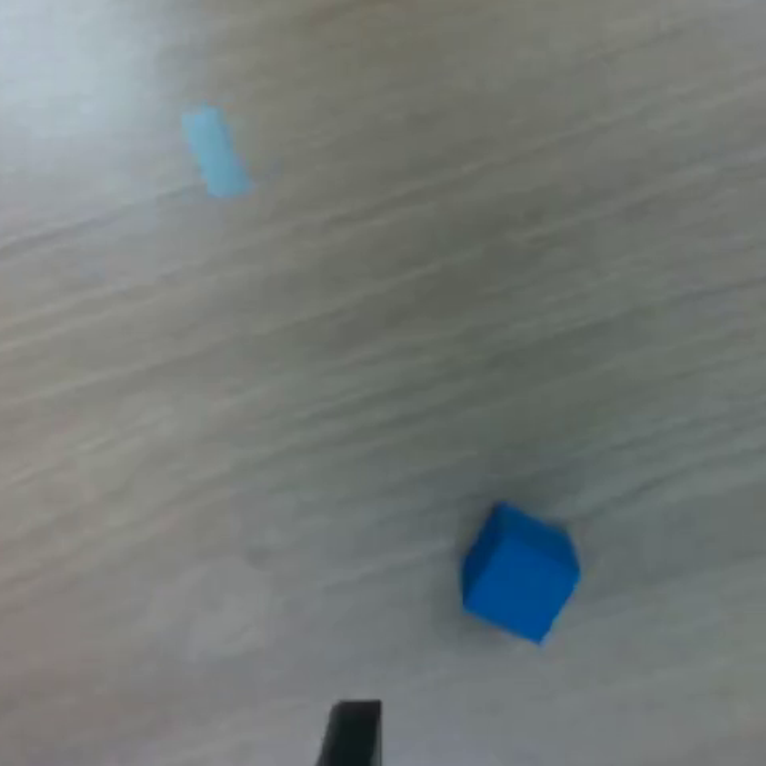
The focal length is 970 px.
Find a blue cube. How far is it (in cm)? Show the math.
Position in the image: (521, 567)
Edges: (495, 622), (544, 524)
Apparent size = sqrt((544 - 495)^2 + (622 - 524)^2) = 110 px
True size ≈ 3.3 cm
Distance from the camera = focal length * true size / apparent size = 970 * 3.3 / 110 = 29.1 cm
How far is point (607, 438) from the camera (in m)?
0.292
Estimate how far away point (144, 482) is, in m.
0.292
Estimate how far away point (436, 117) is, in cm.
27.0
